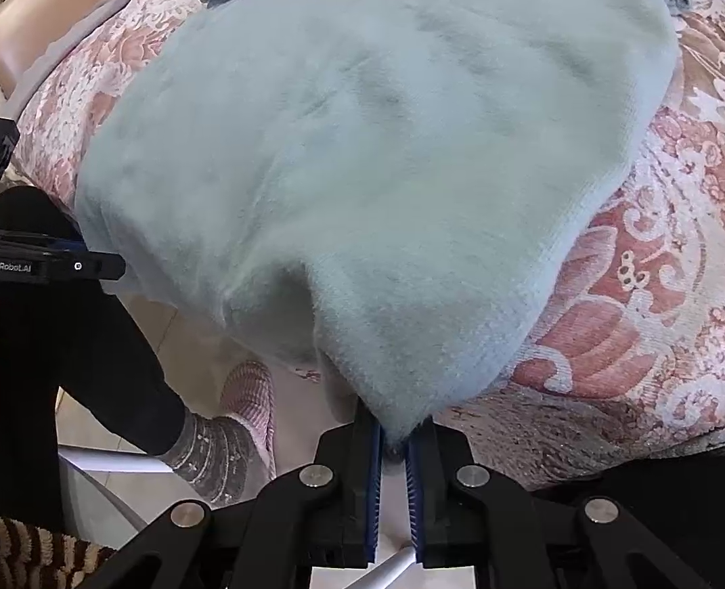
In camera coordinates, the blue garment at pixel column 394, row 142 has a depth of 15.4 centimetres.
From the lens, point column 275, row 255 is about 14.2 centimetres away.
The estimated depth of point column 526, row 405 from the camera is 15.6 centimetres.
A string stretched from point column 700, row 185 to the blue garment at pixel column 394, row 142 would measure 12.4 centimetres.
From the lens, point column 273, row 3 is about 24.4 centimetres away.
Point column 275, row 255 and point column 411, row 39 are 13.0 centimetres apart.
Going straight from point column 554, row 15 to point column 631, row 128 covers 9.0 centimetres.
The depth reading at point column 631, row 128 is 11.9 centimetres.
